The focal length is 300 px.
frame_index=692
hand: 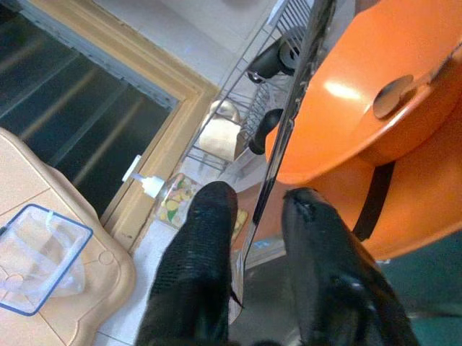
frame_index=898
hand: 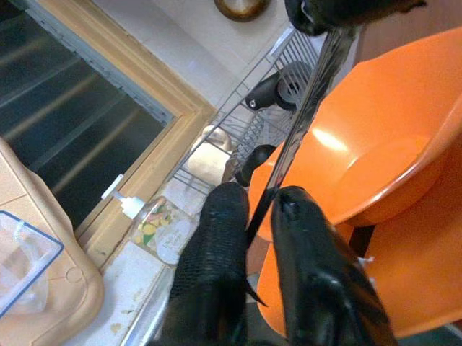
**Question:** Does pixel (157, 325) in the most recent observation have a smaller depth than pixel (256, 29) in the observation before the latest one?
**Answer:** yes

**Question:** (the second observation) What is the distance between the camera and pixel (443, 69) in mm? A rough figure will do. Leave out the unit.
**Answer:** 200

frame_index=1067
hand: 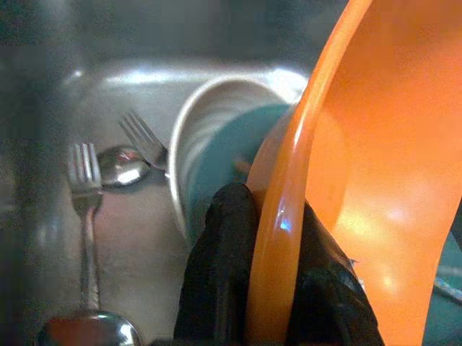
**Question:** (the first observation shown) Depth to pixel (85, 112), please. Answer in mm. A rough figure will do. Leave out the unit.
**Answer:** 606

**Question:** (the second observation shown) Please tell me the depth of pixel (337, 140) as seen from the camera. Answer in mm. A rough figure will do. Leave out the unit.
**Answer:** 287

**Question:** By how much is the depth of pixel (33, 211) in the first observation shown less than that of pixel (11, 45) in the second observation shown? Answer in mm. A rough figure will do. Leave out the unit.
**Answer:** 178

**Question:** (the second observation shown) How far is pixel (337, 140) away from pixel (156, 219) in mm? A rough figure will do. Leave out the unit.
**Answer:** 248

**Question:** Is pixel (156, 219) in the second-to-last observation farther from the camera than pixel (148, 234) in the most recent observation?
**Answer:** yes

